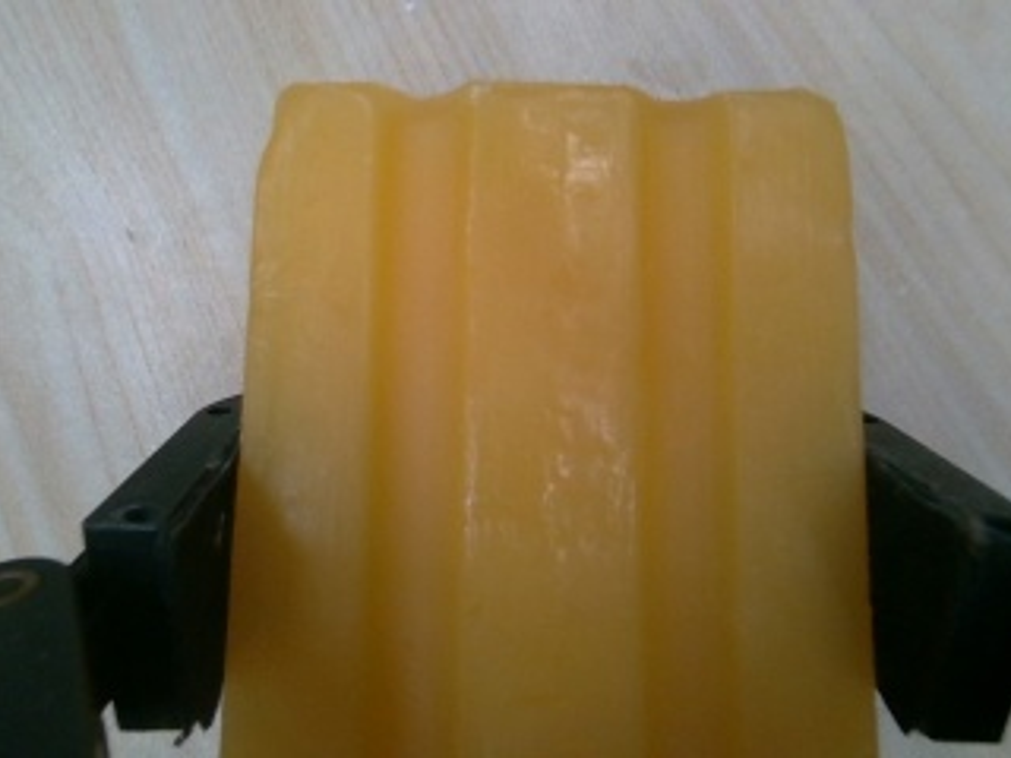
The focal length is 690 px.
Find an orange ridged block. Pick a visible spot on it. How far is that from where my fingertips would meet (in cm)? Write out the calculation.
Where the fingertips would meet: at (514, 418), depth: about 11.2 cm
Orange ridged block: at (551, 529), depth: about 7.4 cm
Forward = object depth - fingertip depth = 7.4 - 11.2 = -3.8 cm
Right of the fingertips: about 0.1 cm
Down from the fingertips: about 1.0 cm
Total distance = sqrt(forward^2 + right^2 + down^2) = sqrt((-3.8)^2 + 0.1^2 + 1.0^2) = 3.9 cm
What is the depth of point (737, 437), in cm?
7.6
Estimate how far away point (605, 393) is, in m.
0.08
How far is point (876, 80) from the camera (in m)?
0.11
